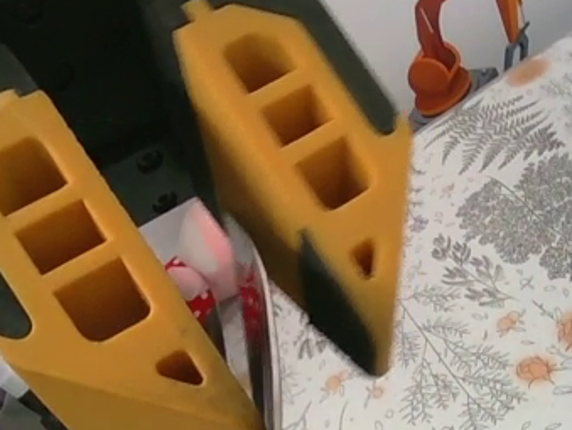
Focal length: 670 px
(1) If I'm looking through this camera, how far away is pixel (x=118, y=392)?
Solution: 9 cm.
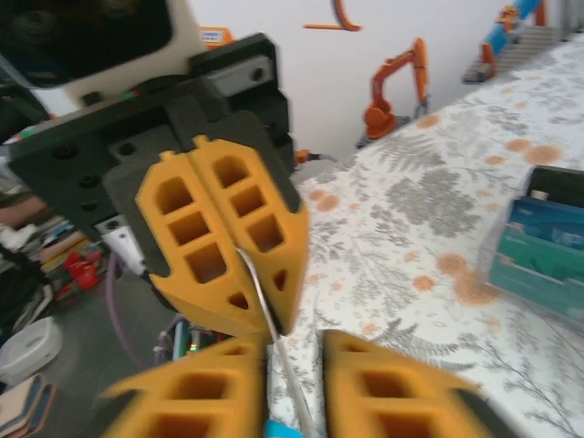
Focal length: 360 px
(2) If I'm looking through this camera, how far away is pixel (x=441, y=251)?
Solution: 43 cm.
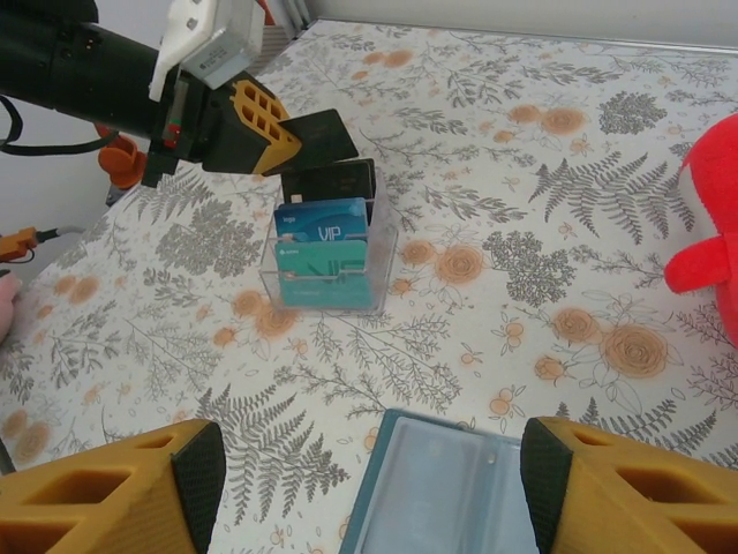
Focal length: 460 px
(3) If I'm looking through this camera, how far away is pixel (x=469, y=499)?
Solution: 28 cm.
